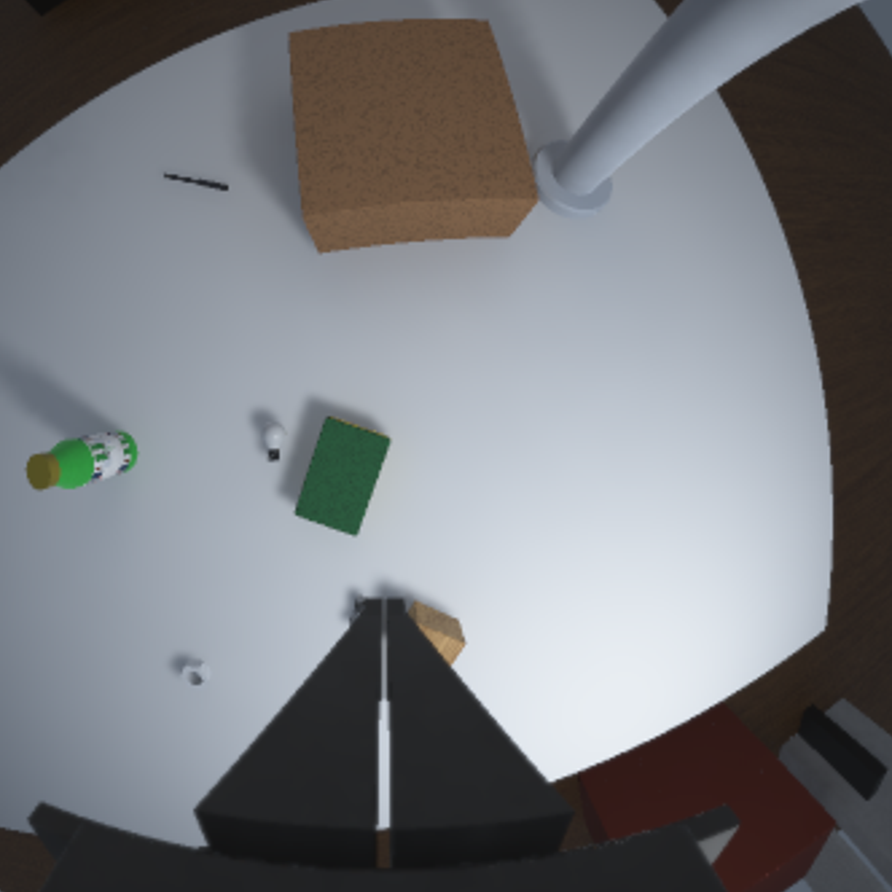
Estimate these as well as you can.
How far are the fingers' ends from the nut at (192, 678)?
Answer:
Around 17.0 in to the nut at (192, 678).
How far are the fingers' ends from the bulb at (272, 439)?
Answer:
Around 11.4 in to the bulb at (272, 439).
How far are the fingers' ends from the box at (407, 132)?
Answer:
Around 14.1 in to the box at (407, 132).
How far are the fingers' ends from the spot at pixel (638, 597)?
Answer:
Around 17.1 in to the spot at pixel (638, 597).
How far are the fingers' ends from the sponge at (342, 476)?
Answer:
Around 10.5 in to the sponge at (342, 476).
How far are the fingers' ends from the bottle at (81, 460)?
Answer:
Around 12.8 in to the bottle at (81, 460).
